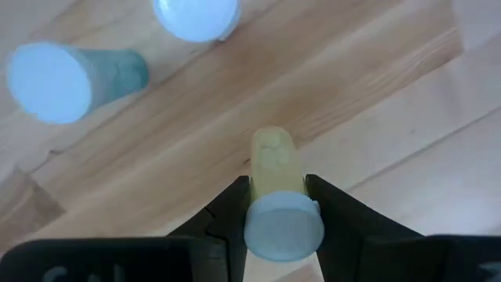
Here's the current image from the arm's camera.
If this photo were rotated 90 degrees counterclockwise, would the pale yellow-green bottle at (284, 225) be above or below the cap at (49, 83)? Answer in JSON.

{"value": "above"}

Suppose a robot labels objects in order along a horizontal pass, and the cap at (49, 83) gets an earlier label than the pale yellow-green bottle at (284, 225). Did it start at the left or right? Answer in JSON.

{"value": "left"}

